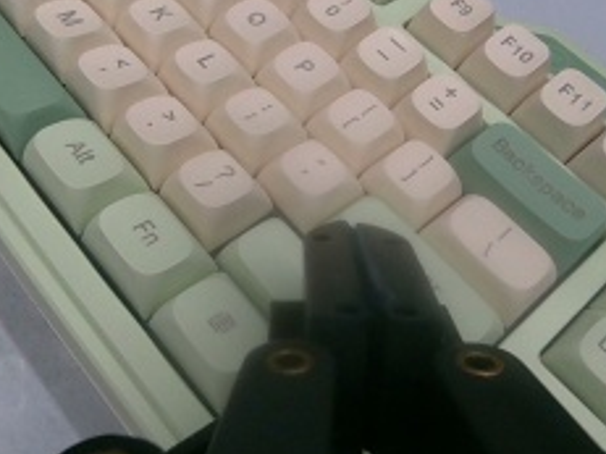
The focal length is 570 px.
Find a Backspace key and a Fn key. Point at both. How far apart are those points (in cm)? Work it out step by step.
Backspace key: at (533, 179), depth ≈ 12.7 cm
Fn key: at (145, 237), depth ≈ 10.9 cm
Offset across the image ≈ 8.3 cm
Depth offset = 12.7 − 10.9 = 1.8 cm
Total distance = √(offset across the image² + depth offset²) = √(8.3² + 1.8²) = 8.5 cm
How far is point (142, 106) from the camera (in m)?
0.12
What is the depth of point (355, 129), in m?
0.13
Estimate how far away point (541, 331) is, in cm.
11.8
